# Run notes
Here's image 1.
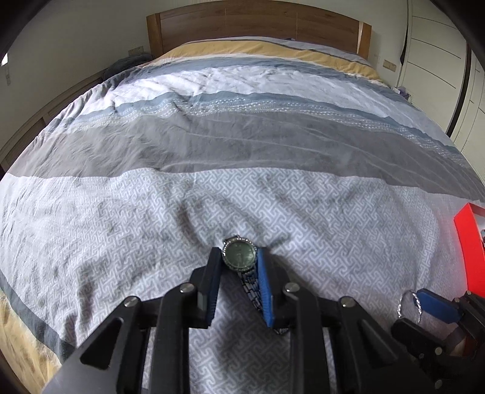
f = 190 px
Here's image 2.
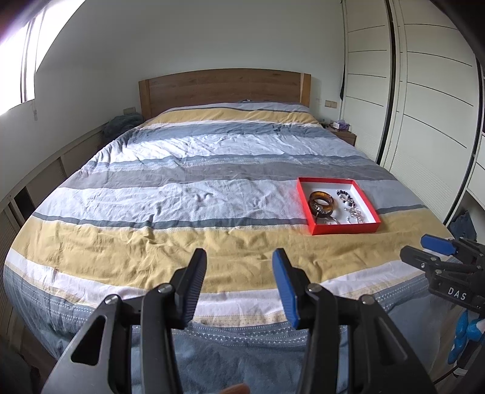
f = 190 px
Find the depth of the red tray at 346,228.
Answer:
39.1 cm
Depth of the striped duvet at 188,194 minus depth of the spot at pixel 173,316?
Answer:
46.8 cm
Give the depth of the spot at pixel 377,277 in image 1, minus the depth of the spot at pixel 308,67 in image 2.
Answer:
-146.2 cm
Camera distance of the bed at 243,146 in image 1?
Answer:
19.1 cm
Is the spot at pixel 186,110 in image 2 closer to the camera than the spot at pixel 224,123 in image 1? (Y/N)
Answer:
N
